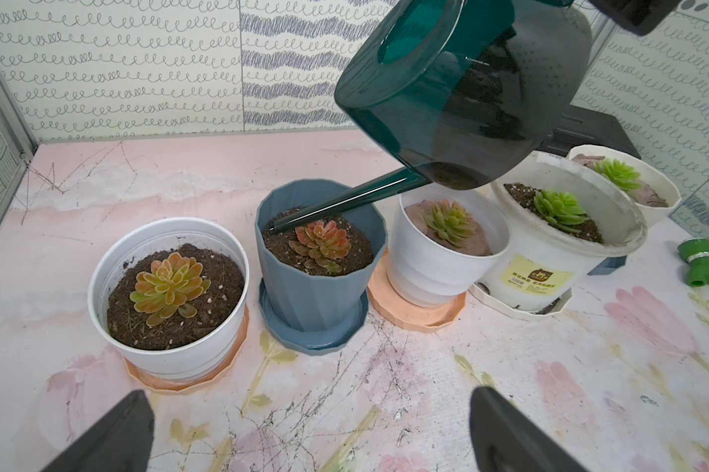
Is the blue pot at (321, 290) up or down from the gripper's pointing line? down
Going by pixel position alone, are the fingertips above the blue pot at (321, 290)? no
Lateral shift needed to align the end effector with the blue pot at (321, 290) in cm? right by 1.0
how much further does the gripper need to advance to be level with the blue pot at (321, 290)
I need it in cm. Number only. 18.2
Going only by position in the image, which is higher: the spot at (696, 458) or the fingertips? the fingertips
